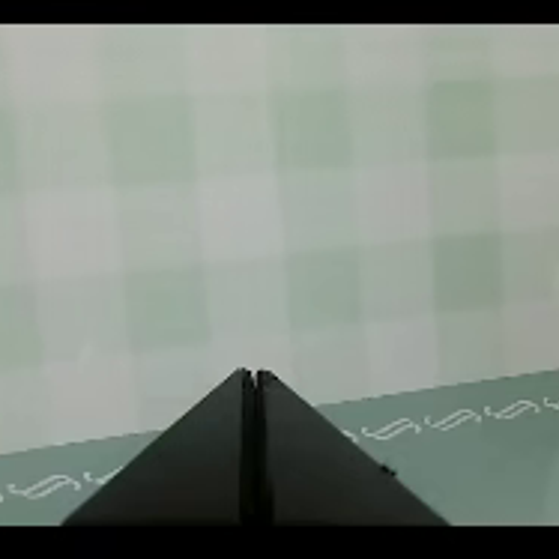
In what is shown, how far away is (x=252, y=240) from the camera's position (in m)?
0.35

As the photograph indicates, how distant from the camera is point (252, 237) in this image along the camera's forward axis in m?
0.35

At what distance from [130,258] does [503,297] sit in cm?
19.5

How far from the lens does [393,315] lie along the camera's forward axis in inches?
14.51

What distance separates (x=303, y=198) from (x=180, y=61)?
0.09m

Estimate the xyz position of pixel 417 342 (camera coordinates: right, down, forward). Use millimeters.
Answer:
(71, 33, 373)

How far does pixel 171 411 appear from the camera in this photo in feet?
1.13

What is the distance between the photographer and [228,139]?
1.116 ft

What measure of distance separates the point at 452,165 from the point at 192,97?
0.14 m

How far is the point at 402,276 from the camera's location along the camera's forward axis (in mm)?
368

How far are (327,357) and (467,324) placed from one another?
0.256ft

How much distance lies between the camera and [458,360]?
0.38 m

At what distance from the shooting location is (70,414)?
33.4cm

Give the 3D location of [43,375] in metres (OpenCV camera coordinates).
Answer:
(-0.109, 0.044, 0.330)

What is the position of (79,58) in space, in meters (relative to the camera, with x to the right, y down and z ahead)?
(-0.090, -0.099, 0.321)

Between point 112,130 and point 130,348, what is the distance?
0.333ft

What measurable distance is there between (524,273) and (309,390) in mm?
131

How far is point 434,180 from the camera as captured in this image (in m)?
0.37
